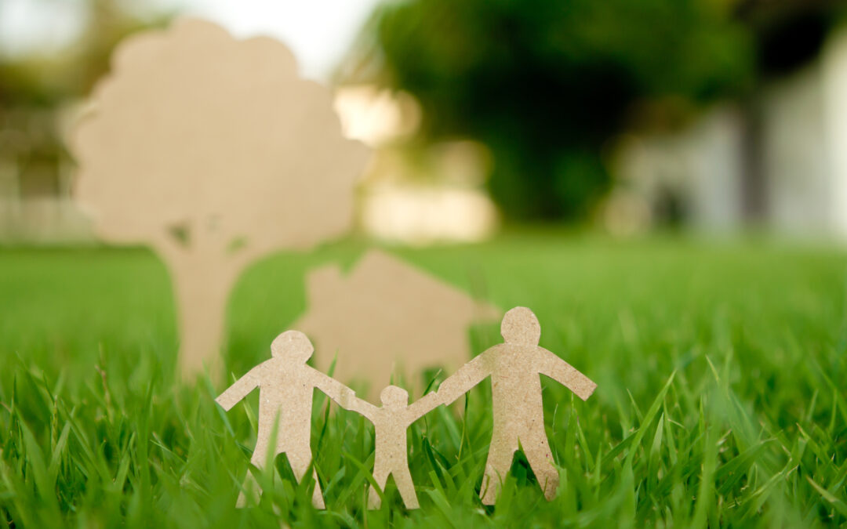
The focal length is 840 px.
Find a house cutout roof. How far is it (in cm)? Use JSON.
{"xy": [388, 320], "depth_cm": 39.1}
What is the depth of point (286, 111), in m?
0.42
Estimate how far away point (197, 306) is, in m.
0.42
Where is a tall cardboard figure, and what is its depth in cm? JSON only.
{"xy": [518, 400], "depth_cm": 27.9}
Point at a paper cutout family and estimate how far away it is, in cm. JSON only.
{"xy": [399, 415], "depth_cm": 27.4}
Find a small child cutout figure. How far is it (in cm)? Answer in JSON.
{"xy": [392, 438], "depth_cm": 27.1}
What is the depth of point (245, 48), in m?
0.43
